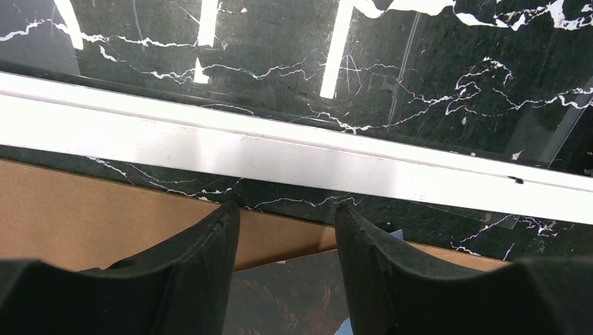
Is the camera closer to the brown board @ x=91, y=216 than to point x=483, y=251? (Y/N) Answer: Y.
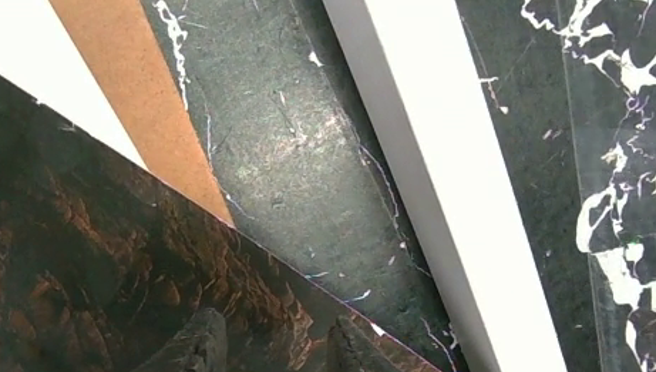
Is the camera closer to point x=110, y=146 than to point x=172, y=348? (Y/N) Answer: N.
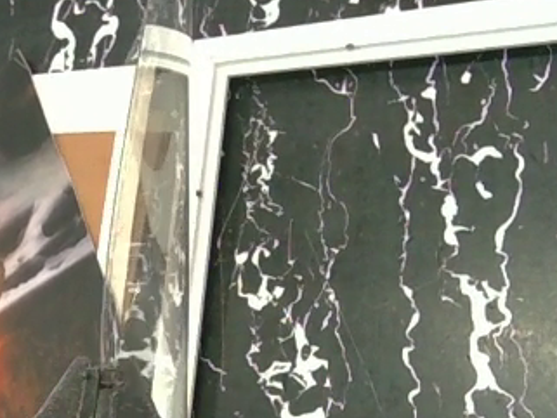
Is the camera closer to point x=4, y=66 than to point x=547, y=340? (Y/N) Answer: N.
